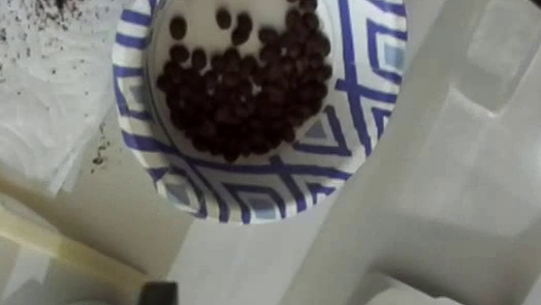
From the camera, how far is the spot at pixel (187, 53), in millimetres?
367 mm
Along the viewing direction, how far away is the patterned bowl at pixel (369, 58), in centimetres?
38.9 cm
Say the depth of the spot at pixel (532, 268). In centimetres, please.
53.7 cm
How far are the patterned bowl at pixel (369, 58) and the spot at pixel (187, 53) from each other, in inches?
3.6 in
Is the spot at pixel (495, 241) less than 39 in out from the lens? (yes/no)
Yes
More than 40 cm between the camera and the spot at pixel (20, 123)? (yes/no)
No
